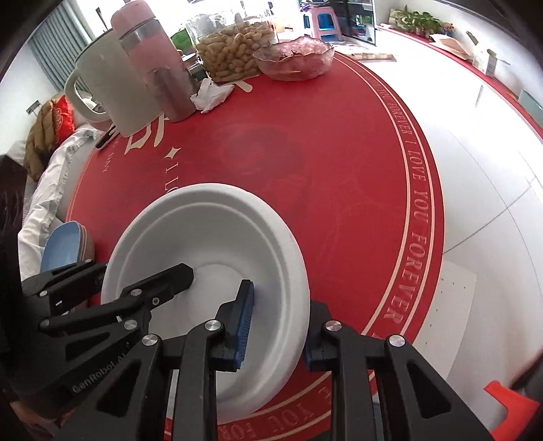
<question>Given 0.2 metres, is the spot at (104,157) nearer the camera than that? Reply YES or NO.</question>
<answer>NO</answer>
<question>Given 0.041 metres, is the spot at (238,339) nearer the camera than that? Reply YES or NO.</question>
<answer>NO</answer>
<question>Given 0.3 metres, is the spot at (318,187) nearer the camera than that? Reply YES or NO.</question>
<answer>YES</answer>
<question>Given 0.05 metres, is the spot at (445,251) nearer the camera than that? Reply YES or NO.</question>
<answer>NO</answer>
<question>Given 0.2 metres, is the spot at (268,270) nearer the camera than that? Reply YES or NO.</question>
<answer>YES</answer>
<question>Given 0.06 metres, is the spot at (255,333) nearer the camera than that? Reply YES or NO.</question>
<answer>NO</answer>
